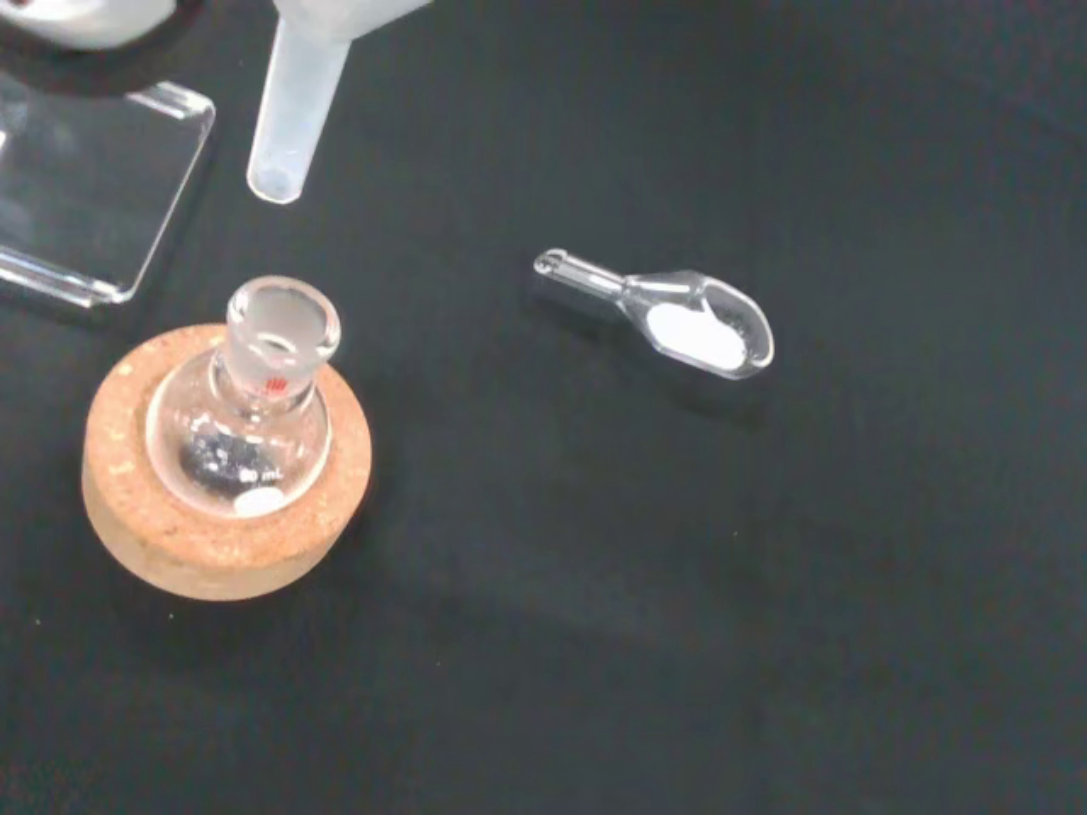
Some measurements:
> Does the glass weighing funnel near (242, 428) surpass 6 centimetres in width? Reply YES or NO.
NO
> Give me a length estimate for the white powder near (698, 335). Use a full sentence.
The overall length of the white powder near (698, 335) works out to 4.6 centimetres.
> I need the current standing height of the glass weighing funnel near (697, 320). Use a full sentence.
The glass weighing funnel near (697, 320) rises 2.4 centimetres from the table.
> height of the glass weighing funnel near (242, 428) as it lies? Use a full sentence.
In this pose, the height of the glass weighing funnel near (242, 428) is 8.8 centimetres.
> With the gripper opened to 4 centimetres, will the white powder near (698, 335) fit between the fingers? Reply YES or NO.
YES
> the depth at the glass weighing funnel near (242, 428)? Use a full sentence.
Measured from the camera, the glass weighing funnel near (242, 428) is 27.6 centimetres away.
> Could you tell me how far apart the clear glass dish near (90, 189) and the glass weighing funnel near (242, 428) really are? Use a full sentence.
In the real scene, the clear glass dish near (90, 189) and the glass weighing funnel near (242, 428) are separated by 12.6 centimetres, point to point.
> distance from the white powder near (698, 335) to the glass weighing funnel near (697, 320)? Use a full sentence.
The Euclidean distance from the white powder near (698, 335) to the glass weighing funnel near (697, 320) measures 0.7 centimetres.
